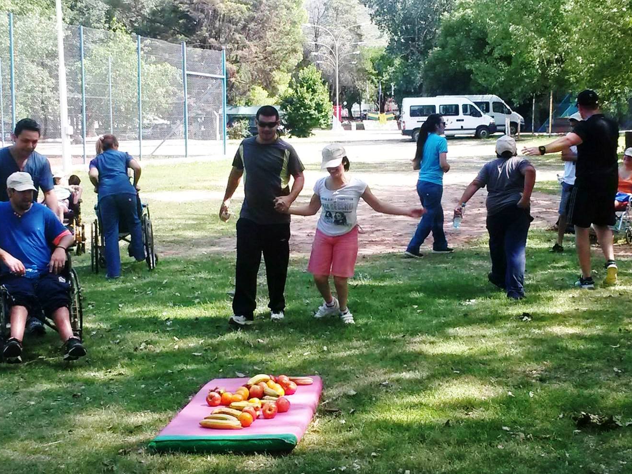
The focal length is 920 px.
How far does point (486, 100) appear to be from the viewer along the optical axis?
51.6m

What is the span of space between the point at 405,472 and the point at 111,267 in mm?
6469

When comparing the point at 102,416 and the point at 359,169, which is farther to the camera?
the point at 359,169

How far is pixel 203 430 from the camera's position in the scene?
5.10m

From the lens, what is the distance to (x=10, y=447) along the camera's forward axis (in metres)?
5.06

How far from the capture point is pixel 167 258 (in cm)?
1189

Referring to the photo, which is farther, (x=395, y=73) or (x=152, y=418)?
(x=395, y=73)

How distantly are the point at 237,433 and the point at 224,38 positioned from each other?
225 ft

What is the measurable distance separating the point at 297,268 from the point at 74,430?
19.4ft

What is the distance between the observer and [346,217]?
25.2 feet

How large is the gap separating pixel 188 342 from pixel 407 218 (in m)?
9.29

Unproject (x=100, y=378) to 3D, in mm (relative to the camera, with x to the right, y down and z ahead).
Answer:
(-1521, 998, 6461)

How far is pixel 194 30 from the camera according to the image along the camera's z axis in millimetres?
72180

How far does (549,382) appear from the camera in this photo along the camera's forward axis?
6191 mm

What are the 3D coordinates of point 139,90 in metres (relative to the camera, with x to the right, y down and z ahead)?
(-5.78, -4.80, 30.06)

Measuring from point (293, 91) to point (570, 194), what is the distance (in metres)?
50.2

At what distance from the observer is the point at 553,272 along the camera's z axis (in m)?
10.4

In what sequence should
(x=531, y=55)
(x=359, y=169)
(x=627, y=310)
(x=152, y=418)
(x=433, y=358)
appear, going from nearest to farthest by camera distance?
(x=152, y=418) < (x=433, y=358) < (x=627, y=310) < (x=359, y=169) < (x=531, y=55)

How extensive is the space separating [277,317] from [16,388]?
255 cm

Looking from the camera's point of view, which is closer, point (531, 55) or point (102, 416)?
point (102, 416)

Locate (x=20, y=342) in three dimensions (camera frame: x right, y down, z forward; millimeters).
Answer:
(-2136, 762, 6616)

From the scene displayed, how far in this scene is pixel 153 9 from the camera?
73170 mm

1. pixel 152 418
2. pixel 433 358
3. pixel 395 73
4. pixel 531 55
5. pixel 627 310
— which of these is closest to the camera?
pixel 152 418
